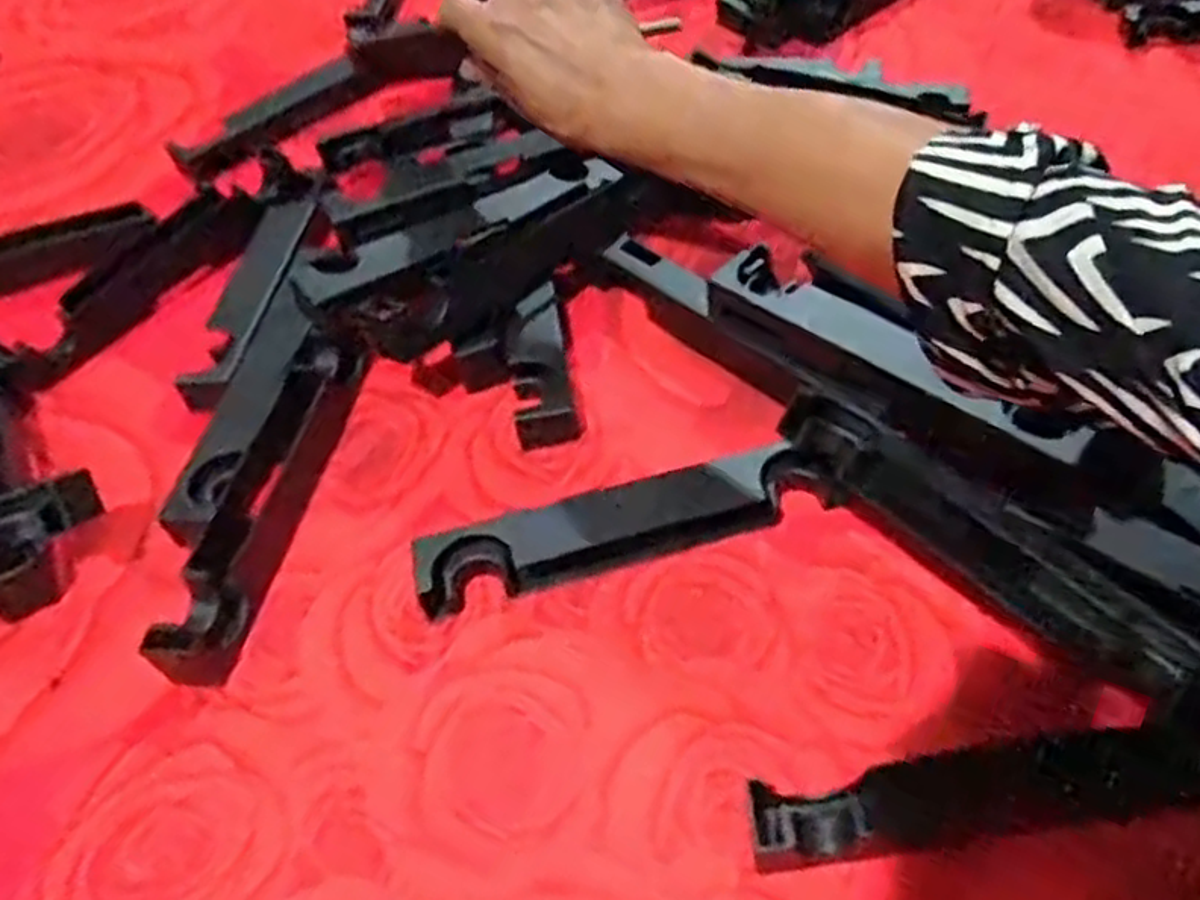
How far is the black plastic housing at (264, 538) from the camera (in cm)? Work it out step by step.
Opposite edges: (359, 347), (172, 682)
Physical size ≈ 18.1 cm
Size in the image = √((359 - 172)² + (682 - 347)²) = 384 px
Focal length ≈ 950 px
Depth = focal length · physical size / size in the image = 950 · 18.1 / 384 = 44.8 cm
